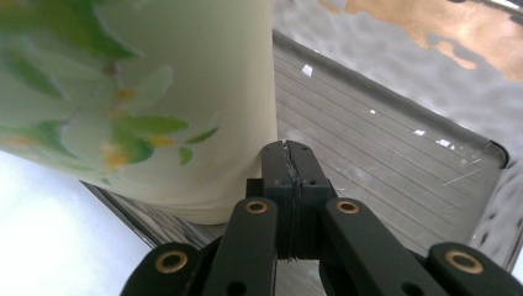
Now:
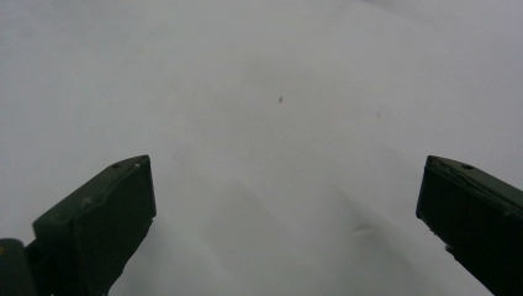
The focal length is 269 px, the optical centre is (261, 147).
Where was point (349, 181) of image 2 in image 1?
out of view
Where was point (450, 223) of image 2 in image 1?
on the gripper
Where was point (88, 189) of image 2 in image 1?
on the gripper
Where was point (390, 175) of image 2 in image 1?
out of view
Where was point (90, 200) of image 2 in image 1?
on the gripper
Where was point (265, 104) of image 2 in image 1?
out of view
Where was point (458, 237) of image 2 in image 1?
on the gripper
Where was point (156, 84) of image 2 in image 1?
out of view
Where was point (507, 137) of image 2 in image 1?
out of view
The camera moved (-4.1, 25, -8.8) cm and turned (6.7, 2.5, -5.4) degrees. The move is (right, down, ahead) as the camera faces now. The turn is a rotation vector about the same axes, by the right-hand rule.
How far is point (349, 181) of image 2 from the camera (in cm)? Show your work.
Match in image 1: out of view, so can't triangulate
Estimated depth: about 12.5 cm
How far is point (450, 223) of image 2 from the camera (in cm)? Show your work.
Match in image 1: it moves with the camera, so can't triangulate
Estimated depth: about 7.3 cm
